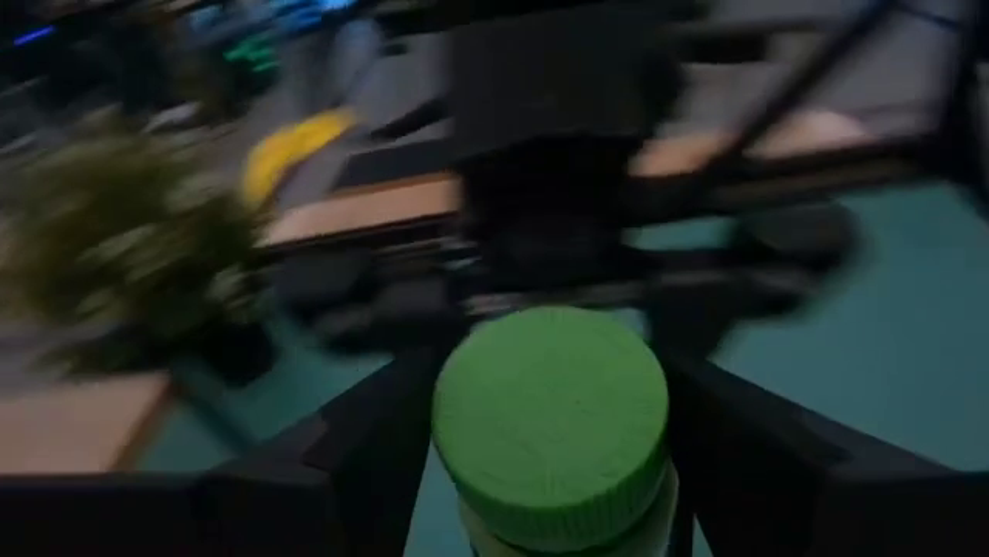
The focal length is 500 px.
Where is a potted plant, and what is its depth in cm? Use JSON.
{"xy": [132, 232], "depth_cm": 29.4}
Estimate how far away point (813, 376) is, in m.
0.318
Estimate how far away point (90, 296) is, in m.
0.298
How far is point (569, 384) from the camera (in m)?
0.086
